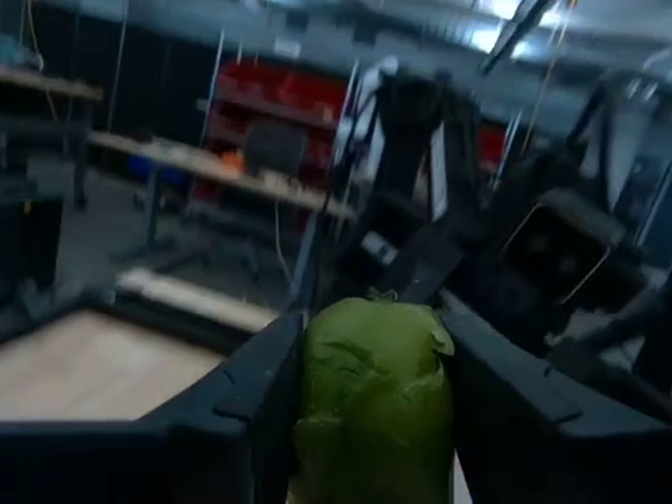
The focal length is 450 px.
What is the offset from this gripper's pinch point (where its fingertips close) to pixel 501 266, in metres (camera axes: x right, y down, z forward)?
(0.083, -0.012, 0.144)

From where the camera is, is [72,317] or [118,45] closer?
[72,317]

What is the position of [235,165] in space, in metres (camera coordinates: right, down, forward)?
(-0.678, -0.583, 3.075)

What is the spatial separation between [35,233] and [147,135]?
58.62 inches

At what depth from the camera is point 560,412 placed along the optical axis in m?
0.061

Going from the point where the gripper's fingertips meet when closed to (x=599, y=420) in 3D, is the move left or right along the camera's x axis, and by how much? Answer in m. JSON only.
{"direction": "right", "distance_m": 0.025}

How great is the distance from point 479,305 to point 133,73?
4670 millimetres

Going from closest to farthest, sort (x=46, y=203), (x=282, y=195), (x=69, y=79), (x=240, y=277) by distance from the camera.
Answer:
(x=46, y=203) < (x=282, y=195) < (x=240, y=277) < (x=69, y=79)

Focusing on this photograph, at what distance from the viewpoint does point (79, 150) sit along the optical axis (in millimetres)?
3860

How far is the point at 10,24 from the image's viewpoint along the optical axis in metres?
4.163

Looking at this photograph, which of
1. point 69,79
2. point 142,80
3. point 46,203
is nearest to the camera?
point 46,203

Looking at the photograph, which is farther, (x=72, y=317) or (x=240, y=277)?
(x=240, y=277)

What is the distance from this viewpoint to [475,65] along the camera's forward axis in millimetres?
4189

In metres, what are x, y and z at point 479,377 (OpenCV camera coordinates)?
(0.025, 0.022, 0.080)

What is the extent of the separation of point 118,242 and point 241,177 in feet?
3.462

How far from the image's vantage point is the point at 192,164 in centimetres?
282.6

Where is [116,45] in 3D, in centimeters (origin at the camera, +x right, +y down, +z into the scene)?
(-202.6, -190.9, 416.7)

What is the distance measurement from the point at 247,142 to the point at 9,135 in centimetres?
165.4

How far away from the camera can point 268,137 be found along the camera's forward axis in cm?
327.5

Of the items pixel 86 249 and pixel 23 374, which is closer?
pixel 23 374

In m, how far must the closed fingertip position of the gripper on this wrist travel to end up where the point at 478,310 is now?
0.154

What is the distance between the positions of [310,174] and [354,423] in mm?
3459

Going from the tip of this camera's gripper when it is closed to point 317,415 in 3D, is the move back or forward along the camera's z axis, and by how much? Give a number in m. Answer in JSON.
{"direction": "back", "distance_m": 0.020}

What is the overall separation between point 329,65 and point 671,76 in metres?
2.945

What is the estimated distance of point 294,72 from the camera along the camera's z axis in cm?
358.0

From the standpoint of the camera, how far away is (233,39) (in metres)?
4.035

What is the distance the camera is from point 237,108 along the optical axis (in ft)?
12.115
